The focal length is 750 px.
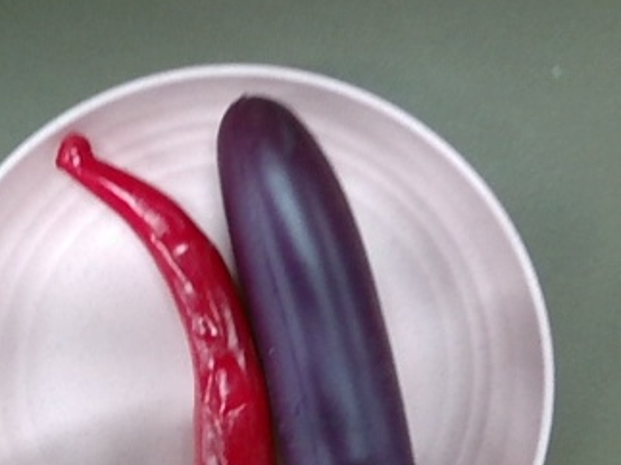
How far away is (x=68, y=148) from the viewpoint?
0.744ft

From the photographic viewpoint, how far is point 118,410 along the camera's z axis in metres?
0.24

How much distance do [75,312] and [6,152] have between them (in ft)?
0.20

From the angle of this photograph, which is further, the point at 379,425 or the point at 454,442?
the point at 454,442

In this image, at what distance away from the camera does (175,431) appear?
0.799 ft

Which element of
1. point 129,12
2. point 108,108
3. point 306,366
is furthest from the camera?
point 129,12

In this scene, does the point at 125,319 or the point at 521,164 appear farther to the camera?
the point at 521,164

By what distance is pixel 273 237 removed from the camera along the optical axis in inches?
8.10

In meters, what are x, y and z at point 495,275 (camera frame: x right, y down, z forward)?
(0.059, 0.014, 0.242)

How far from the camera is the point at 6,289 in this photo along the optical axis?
23.3cm

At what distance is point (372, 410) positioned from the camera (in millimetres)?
206

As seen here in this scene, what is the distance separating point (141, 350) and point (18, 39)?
11.3cm

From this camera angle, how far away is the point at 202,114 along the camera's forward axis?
235mm

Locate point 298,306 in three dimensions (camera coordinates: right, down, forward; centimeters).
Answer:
(-0.3, 2.0, 20.4)

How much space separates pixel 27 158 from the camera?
0.736 ft

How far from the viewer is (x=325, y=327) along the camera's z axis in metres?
0.20

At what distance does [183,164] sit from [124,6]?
61mm

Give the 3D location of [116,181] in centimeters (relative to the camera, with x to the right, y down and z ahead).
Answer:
(-6.1, -1.6, 23.0)

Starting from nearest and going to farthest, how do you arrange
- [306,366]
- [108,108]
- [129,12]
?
1. [306,366]
2. [108,108]
3. [129,12]

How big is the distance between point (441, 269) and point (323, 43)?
88 millimetres

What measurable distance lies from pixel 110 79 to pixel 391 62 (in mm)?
97

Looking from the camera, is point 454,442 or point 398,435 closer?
point 398,435
